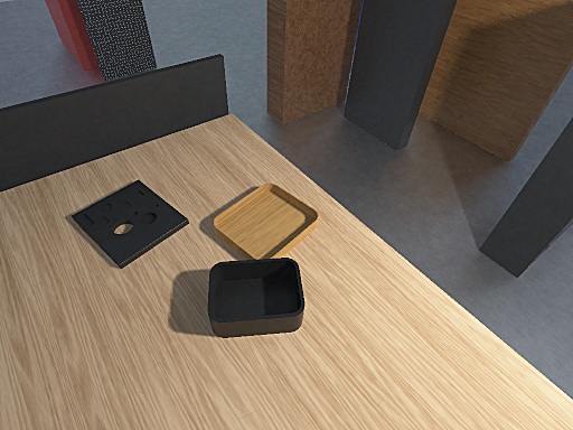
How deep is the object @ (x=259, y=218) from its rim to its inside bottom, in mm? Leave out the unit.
26
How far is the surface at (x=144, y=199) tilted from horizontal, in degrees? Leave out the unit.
1
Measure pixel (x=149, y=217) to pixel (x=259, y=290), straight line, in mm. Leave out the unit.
319
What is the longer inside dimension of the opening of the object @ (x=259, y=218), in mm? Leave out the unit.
189
